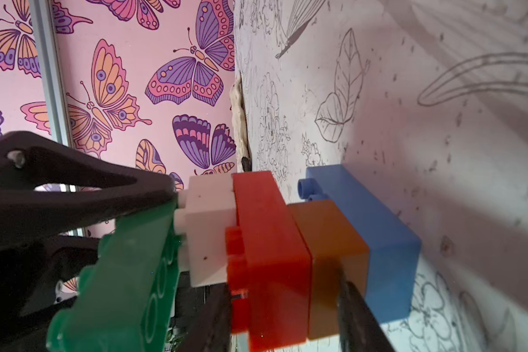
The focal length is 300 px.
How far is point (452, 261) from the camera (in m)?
0.087
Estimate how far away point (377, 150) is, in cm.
12.3
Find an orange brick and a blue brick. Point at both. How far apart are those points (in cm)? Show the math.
Orange brick: at (337, 246), depth ≈ 9.7 cm
Blue brick: at (393, 243), depth ≈ 9.9 cm
Difference in the image plane ≈ 1.9 cm
Depth difference = 9.9 - 9.7 = 0.2 cm
Straight-line distance = sqrt(difference in the image plane^2 + depth difference^2) = sqrt(1.9^2 + 0.2^2) = 1.9 cm
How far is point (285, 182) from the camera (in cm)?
27.6
